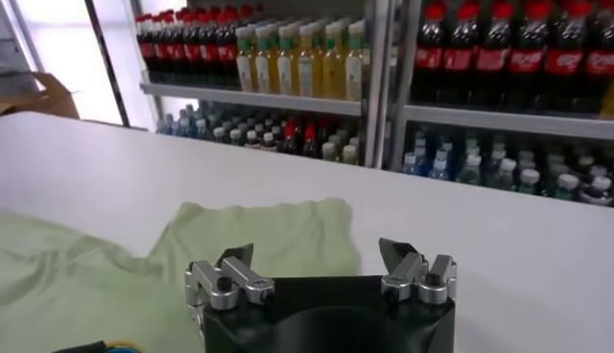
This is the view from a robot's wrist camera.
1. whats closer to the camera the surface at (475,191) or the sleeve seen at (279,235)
The sleeve seen at (279,235)
